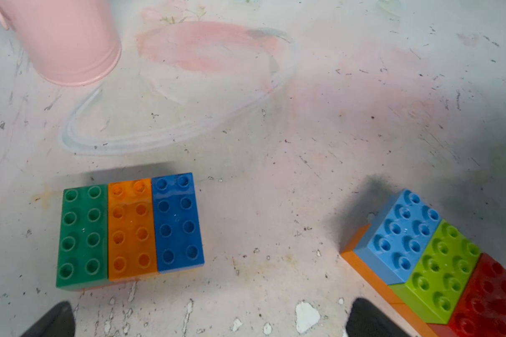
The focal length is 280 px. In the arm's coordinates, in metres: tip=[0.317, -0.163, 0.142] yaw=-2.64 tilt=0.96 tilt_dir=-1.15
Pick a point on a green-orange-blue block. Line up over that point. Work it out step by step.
Green-orange-blue block: at (130, 232)
Going straight down, the gripper lands at: (193, 303)
Gap right in the image ~ -0.048 m
Gap up in the image ~ 0.042 m
Image right, in the arm's axes = (cos(yaw), sin(yaw)) = (cos(-2.64), sin(-2.64)) = (-0.877, -0.481)
Image up, in the arm's axes = (-sin(yaw), cos(yaw)) = (0.481, -0.877)
Move = gap right * image right + gap up * image up = -0.048 * (-0.877, -0.481) + 0.042 * (0.481, -0.877) = (0.062, -0.014) m
Goal = tip + move = (0.317, -0.163) + (0.062, -0.014) = (0.379, -0.177) m
Distance to move = sqrt(0.062**2 + (-0.014)**2) = 0.064 m
Already lined up (within 0.02 m)? 0.064 >= 0.02, so no
